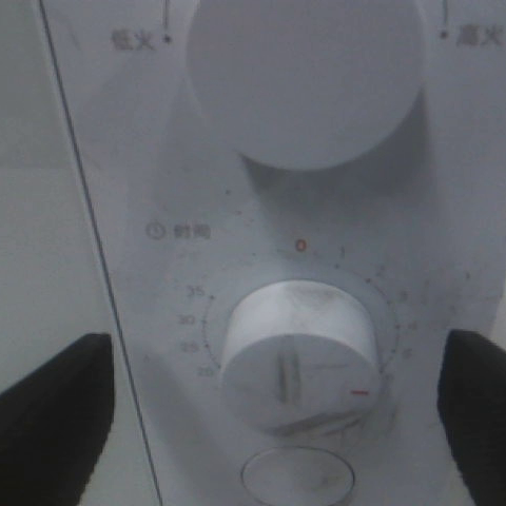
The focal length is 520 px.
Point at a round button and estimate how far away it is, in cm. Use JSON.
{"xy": [304, 83], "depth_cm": 8.0}
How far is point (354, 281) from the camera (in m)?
0.121
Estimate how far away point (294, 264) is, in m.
0.119
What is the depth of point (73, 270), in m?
0.124
